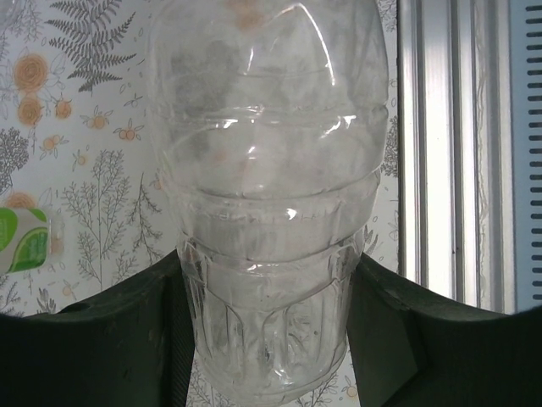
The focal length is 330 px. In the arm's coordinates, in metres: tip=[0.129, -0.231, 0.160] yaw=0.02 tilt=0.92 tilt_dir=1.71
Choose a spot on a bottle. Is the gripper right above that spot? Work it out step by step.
Bottle: at (267, 170)
Spot straight below the gripper: (270, 246)
Error right in the image ≈ 0.010 m
Error up in the image ≈ 0.025 m
Image right, in the arm's axes = (cos(yaw), sin(yaw)) = (cos(0.02), sin(0.02)) = (1.000, 0.020)
Image up, in the arm's axes = (-sin(yaw), cos(yaw)) = (-0.020, 1.000)
Move = error right × image right + error up × image up = 0.010 × (1.000, 0.020) + 0.025 × (-0.020, 1.000) = (0.009, 0.025) m
New position = tip + move = (0.129, -0.231) + (0.009, 0.025) = (0.138, -0.206) m
Distance to move = √(0.009² + 0.025²) = 0.027 m
Lined up (within 0.02 m)? 0.027 ≥ 0.02, so no
